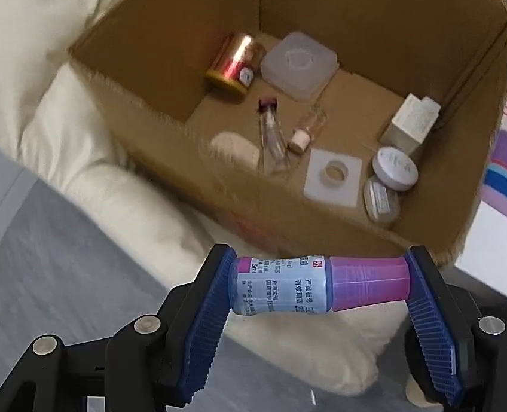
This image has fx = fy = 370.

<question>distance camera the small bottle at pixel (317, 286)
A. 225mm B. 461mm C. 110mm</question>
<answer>C</answer>
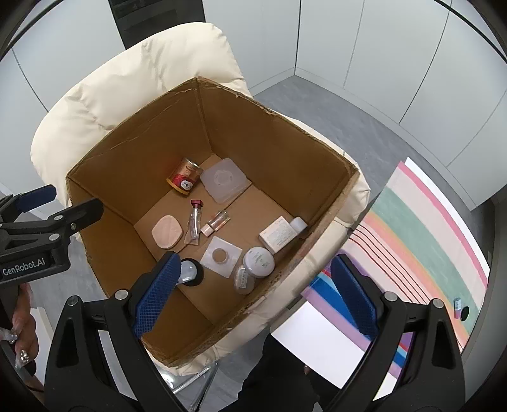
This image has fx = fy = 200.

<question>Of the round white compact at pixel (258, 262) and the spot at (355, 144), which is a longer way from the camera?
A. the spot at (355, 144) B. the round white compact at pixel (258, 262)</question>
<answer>A</answer>
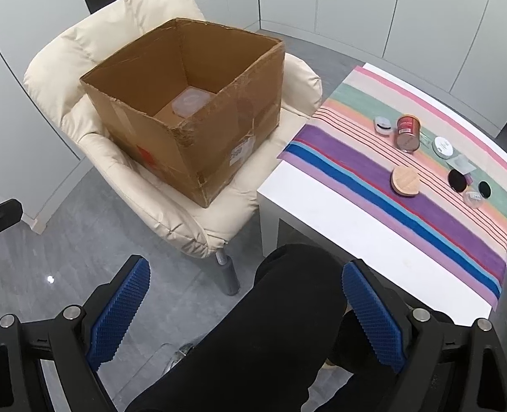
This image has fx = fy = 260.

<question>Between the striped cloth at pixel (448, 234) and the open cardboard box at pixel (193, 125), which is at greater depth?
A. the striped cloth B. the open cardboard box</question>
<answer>A</answer>
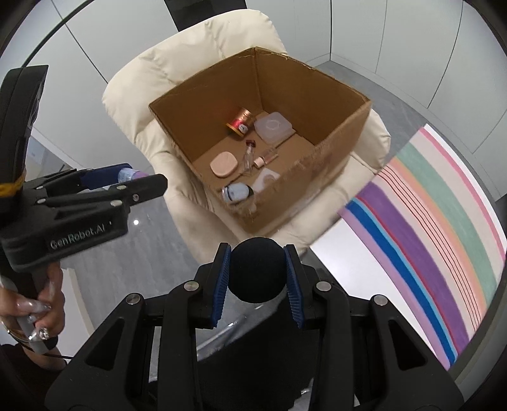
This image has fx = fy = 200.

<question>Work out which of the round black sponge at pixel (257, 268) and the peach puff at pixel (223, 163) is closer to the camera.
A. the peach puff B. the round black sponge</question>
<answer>B</answer>
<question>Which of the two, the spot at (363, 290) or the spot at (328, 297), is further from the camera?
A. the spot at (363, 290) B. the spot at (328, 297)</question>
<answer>A</answer>
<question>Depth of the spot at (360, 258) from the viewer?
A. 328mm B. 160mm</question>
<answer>A</answer>
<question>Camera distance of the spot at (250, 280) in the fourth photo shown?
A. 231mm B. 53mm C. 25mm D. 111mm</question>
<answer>D</answer>
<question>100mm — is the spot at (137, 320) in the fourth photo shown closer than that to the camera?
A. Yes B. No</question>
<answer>A</answer>
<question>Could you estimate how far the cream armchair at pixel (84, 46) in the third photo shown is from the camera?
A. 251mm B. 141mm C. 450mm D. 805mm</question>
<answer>C</answer>
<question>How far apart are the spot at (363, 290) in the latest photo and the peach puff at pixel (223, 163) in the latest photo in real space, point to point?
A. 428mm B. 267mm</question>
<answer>A</answer>
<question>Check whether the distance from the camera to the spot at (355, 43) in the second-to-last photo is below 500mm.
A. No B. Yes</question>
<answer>A</answer>
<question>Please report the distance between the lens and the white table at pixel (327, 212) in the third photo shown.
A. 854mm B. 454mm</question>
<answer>B</answer>
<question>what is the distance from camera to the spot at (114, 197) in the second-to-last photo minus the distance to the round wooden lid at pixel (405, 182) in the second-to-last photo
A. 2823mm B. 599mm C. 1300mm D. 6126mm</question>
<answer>B</answer>
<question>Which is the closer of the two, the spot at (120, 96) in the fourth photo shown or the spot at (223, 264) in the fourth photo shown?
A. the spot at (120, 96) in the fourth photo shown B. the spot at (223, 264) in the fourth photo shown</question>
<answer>B</answer>
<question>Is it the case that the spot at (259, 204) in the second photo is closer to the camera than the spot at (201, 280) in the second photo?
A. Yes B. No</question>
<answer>B</answer>
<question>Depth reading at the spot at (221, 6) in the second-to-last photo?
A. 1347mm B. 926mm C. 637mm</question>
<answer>A</answer>
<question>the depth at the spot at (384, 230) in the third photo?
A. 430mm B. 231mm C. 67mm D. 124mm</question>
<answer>A</answer>
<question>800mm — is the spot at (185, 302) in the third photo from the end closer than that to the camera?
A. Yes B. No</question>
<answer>A</answer>
